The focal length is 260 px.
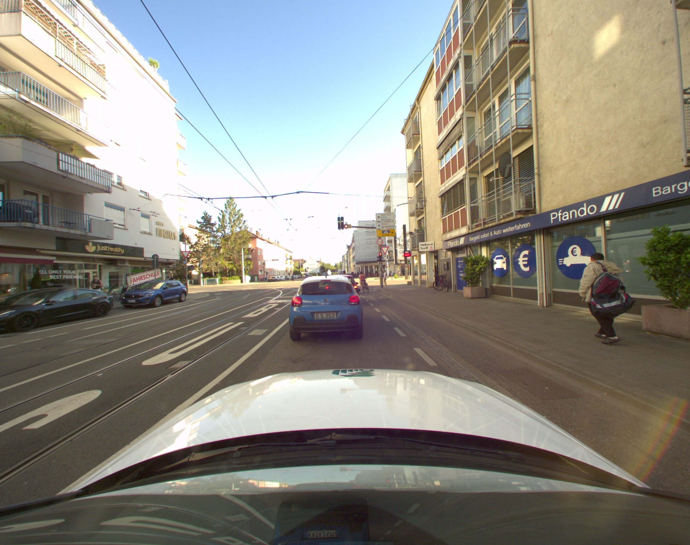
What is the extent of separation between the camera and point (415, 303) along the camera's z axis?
435 inches

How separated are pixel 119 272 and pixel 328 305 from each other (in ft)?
72.2

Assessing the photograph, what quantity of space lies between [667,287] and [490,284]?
22.3 ft

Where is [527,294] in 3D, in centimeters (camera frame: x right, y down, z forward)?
(629, 82, 915)

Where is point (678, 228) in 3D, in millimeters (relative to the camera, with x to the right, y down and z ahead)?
(6403, -819, 5028)

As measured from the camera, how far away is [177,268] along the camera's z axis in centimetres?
5796

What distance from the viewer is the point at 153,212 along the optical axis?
18575mm

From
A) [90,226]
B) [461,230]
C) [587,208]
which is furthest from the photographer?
[90,226]

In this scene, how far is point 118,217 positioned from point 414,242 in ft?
69.4

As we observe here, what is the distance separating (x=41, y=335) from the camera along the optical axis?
8.05 m

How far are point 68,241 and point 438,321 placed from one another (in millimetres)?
19632

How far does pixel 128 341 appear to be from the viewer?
6.44 metres

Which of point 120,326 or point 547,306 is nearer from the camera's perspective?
point 547,306

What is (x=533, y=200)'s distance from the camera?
8581 millimetres

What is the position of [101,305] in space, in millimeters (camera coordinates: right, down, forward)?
(-11589, 1590, 12034)

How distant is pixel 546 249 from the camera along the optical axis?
8130 millimetres

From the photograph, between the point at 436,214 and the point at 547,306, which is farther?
the point at 436,214

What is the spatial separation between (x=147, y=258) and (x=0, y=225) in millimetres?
9155

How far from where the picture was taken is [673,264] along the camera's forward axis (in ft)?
14.5

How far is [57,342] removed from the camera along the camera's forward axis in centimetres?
670

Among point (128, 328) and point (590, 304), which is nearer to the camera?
point (590, 304)

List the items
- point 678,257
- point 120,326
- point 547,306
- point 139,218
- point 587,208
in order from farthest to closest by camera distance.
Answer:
1. point 139,218
2. point 120,326
3. point 547,306
4. point 587,208
5. point 678,257

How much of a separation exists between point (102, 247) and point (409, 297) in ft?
63.1
